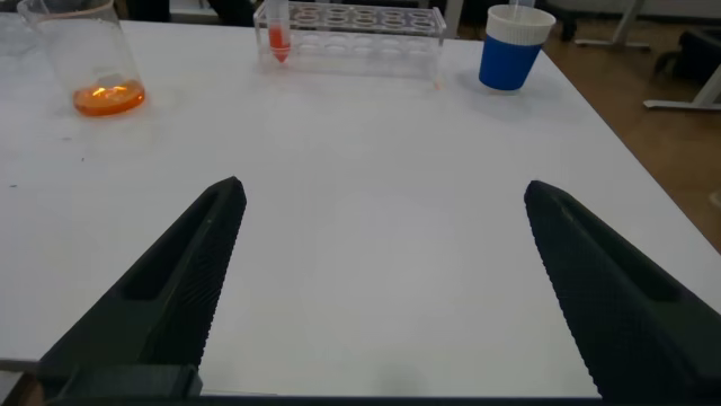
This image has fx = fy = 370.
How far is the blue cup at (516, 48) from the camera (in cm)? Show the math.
Physical size ≈ 6.4 cm
Edge pixels: (484, 44), (538, 52)
Apparent size = sqrt((538 - 484)^2 + (52 - 44)^2) = 55 px
Depth = focal length * physical size / apparent size = 370 * 6.4 / 55 = 43.1 cm
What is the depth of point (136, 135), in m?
0.382
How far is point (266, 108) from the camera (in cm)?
43.4
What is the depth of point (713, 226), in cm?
135.1
